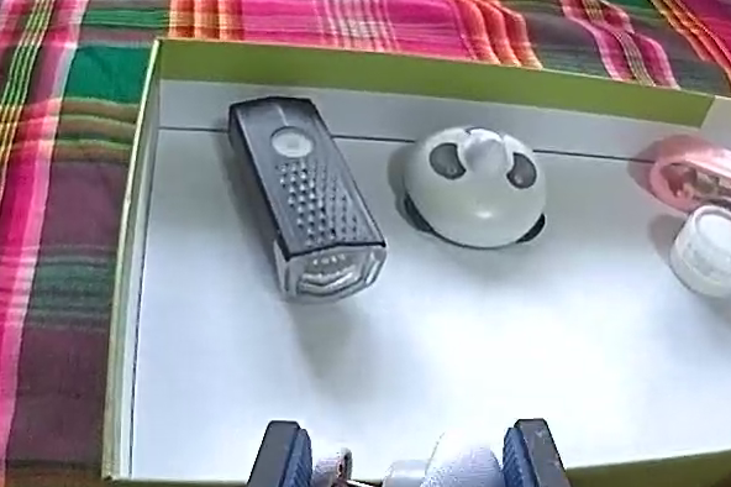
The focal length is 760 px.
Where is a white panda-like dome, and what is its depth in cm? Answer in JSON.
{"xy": [473, 188], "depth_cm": 22.8}
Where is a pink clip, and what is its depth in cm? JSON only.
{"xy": [709, 183], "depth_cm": 26.1}
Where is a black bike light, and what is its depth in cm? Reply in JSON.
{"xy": [303, 194], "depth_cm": 20.0}
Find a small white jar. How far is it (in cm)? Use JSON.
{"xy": [709, 249], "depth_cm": 23.5}
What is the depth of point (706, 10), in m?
0.436
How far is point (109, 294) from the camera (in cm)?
19.3
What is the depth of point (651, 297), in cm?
23.5
